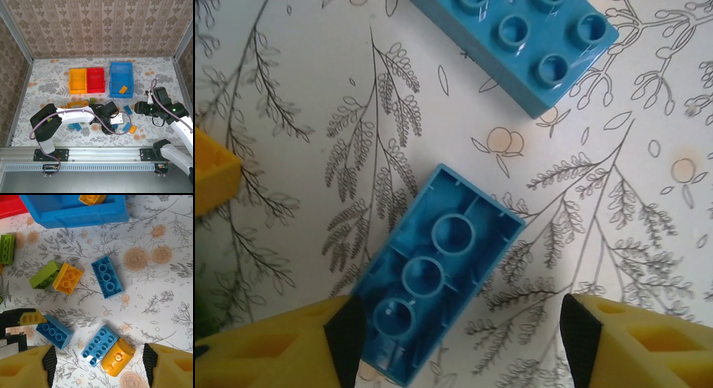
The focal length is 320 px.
the upturned blue brick @ column 438, row 315 camera depth = 10.1 cm
camera depth of pixel column 348, row 349 = 8.2 cm
depth at the yellow brick @ column 212, row 174 = 9.9 cm
range to pixel column 214, row 80 = 11.4 cm
distance from camera to pixel column 629, row 49 = 11.3 cm
range pixel column 348, row 349 to the yellow brick @ column 212, row 174 = 7.1 cm
measured distance the upturned blue brick @ column 438, row 315 to pixel column 629, row 49 = 11.5 cm
3D distance between pixel column 495, row 363 and pixel column 223, row 202 = 11.9 cm
